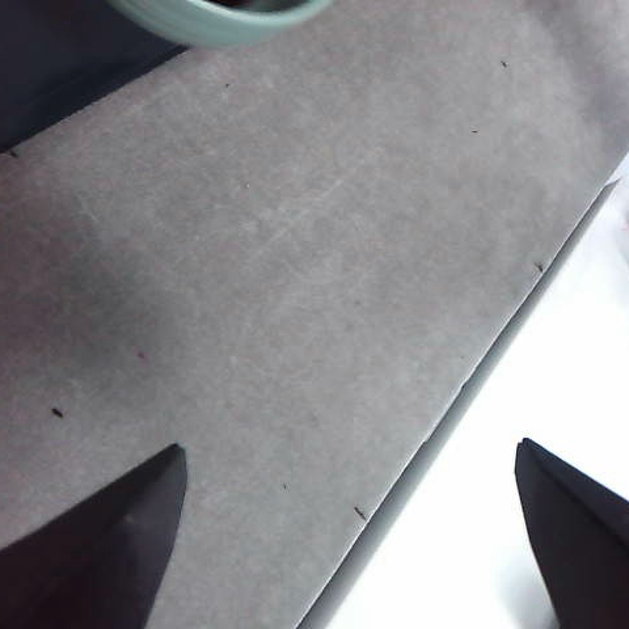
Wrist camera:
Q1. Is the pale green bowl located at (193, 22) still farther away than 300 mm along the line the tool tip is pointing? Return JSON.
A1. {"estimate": false}

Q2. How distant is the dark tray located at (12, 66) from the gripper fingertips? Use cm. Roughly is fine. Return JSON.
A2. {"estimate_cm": 27}

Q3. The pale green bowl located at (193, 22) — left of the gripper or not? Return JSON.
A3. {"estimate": true}

